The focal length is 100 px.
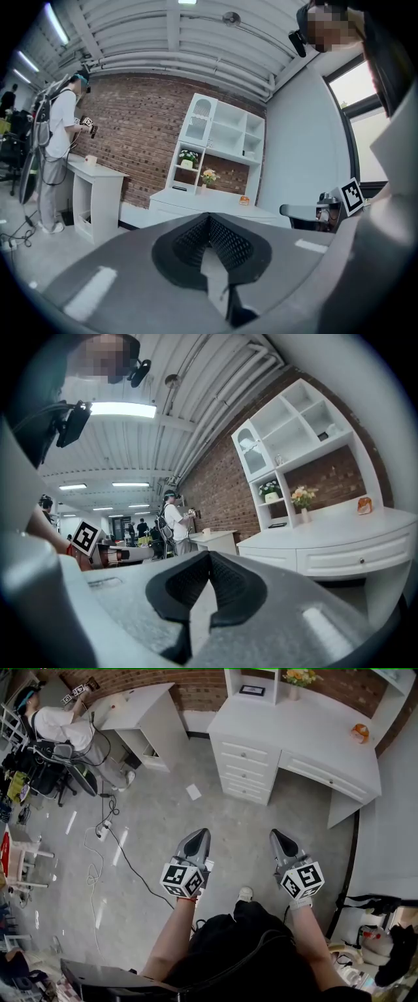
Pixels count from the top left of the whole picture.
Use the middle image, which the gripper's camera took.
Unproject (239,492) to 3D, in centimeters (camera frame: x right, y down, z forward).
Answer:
(45.3, -15.3, 147.2)

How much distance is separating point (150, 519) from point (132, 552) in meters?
4.774

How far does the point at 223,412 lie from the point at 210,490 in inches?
58.74

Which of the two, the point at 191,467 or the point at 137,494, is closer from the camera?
the point at 191,467

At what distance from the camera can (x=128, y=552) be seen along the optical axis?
0.536ft

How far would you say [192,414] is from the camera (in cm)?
158.0

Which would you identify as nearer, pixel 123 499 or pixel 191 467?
pixel 191 467

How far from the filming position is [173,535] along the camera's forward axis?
1377 millimetres

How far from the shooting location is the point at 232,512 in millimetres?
1606

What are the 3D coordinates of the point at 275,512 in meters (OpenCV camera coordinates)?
(0.759, 0.119, 1.020)

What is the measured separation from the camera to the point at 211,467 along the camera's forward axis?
2.011m

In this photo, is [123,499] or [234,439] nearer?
[234,439]

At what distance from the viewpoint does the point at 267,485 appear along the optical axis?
857mm

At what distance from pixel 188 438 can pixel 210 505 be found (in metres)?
1.701

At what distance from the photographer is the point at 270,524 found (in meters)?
0.957

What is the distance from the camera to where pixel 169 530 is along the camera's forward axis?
1.374 m

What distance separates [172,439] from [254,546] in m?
2.577
